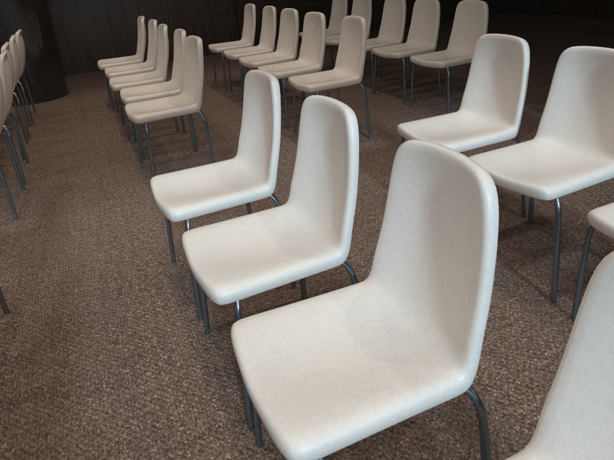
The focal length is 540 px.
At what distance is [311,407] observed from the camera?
46.3 inches

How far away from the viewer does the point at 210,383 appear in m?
1.94

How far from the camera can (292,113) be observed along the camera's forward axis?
4.89 m

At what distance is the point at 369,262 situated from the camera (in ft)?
8.30

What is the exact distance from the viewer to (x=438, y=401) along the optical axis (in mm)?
1198

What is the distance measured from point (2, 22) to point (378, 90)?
415 cm

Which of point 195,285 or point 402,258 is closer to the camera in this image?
point 402,258

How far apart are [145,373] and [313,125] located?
1057 millimetres

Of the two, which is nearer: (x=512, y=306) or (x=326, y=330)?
(x=326, y=330)

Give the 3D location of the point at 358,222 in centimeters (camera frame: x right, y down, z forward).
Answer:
(27, -4, 289)

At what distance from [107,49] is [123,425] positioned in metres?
7.18

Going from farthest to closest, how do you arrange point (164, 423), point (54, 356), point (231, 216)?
point (231, 216) > point (54, 356) > point (164, 423)

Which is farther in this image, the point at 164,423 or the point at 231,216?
the point at 231,216

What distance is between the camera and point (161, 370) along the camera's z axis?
2017mm

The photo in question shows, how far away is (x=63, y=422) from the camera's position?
185cm

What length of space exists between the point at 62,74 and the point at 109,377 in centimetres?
539

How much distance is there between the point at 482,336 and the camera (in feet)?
3.90

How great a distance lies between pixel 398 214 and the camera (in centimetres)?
143

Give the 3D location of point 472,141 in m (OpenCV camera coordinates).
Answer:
(0.78, -0.41, 2.50)

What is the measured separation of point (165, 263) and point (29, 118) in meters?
3.45

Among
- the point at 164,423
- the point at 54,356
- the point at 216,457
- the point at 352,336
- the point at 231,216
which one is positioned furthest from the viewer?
the point at 231,216

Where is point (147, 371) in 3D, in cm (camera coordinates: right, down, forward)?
(-57, 49, 202)

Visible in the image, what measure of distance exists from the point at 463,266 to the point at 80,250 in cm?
223
